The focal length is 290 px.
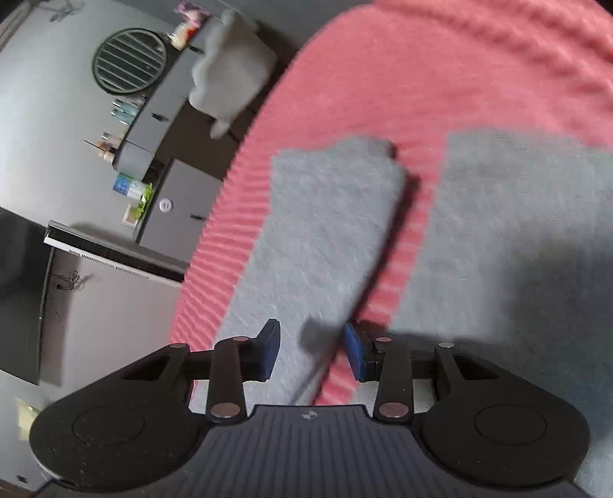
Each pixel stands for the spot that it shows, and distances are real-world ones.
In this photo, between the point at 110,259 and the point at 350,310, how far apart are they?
53.41 inches

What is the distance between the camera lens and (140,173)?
1097 mm

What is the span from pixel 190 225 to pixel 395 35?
113.3cm

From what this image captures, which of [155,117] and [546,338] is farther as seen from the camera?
[155,117]

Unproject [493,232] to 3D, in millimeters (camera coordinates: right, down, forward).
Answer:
(86, -14, 114)

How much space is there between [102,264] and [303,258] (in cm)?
163.1

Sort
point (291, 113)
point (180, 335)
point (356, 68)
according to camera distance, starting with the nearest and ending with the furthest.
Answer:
point (356, 68) → point (291, 113) → point (180, 335)

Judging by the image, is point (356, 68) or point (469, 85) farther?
point (356, 68)

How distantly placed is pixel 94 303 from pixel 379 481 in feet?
5.951

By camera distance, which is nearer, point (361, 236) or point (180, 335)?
point (361, 236)

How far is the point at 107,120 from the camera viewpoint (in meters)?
1.064

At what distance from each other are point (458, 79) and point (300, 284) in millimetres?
182

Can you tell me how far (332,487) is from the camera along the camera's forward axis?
0.127ft

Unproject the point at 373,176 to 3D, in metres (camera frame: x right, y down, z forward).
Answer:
(0.038, -0.052, 0.165)

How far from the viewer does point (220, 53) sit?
803mm

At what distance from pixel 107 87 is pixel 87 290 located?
3.726 ft

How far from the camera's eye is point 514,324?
3.78 inches

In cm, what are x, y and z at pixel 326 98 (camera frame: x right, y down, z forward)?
(1.6, -16.7, 25.7)

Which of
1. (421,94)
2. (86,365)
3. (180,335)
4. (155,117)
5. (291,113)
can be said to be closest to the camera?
(421,94)

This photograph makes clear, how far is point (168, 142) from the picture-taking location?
3.492 ft

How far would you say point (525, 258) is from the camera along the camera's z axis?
9.9cm

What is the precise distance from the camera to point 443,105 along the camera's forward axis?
15.3 centimetres

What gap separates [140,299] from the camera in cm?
148.8
